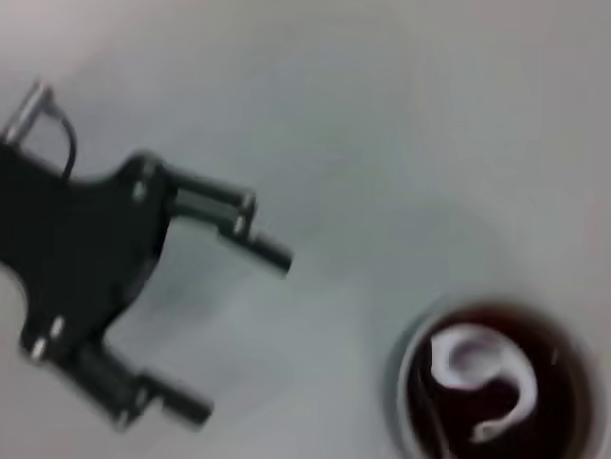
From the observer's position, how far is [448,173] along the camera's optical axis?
35.4 cm

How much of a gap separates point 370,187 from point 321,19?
0.111m

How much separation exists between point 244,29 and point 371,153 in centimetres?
11.3

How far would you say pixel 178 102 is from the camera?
388 mm

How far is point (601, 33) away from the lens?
36.3 centimetres

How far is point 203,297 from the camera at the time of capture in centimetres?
35.3

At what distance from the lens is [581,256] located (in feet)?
1.091

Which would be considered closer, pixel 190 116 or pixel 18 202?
pixel 18 202

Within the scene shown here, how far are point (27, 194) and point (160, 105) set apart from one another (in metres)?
0.145

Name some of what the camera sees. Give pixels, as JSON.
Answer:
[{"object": "cup", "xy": [499, 394]}]

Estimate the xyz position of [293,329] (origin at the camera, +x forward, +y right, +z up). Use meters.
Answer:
(0.342, -0.006, -0.053)

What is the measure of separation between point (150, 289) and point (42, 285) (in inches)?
4.33

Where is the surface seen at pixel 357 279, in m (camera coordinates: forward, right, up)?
(0.345, 0.028, -0.027)

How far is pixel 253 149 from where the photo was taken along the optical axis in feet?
1.223

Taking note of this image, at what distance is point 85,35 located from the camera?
40.9 cm

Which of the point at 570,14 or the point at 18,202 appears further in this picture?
the point at 570,14

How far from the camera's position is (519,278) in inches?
13.14
